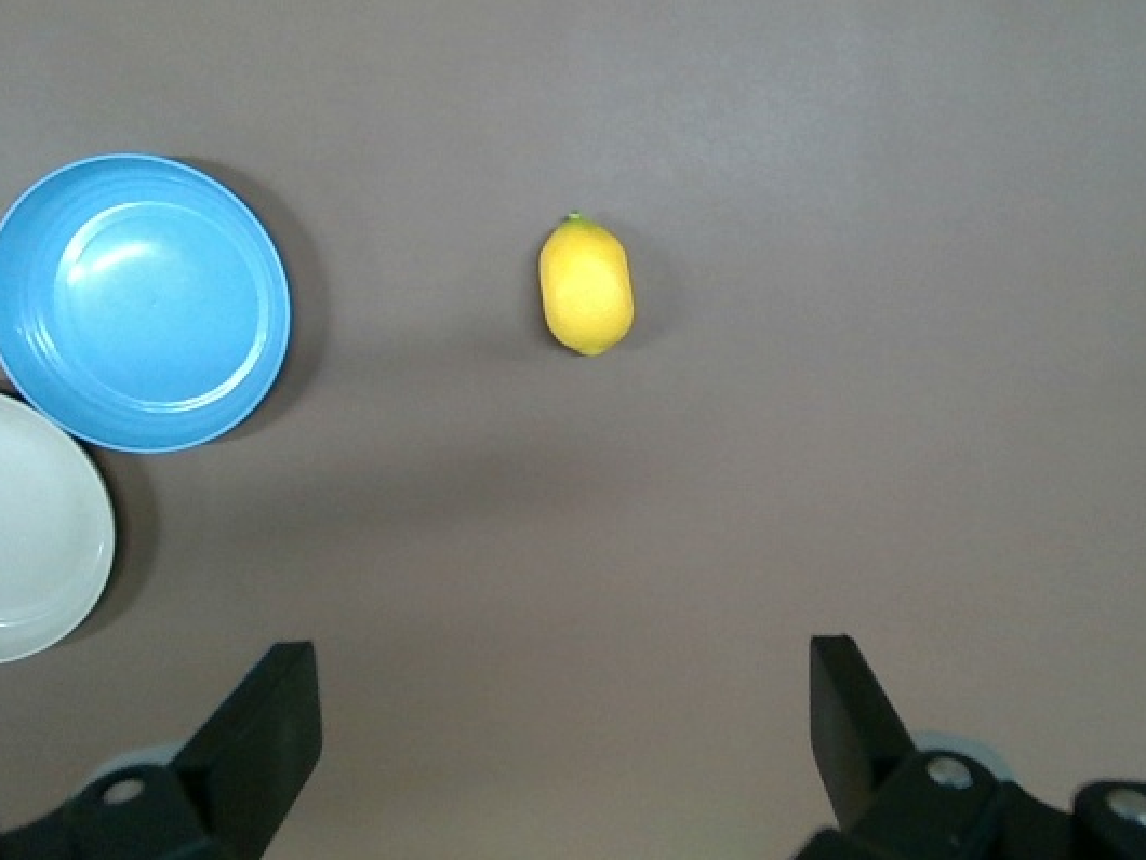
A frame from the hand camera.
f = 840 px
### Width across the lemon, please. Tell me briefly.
About 5.8 cm, judging by the image.

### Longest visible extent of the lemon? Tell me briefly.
Somewhere around 9.4 cm.

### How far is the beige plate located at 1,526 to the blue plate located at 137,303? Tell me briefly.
I get 18.7 cm.

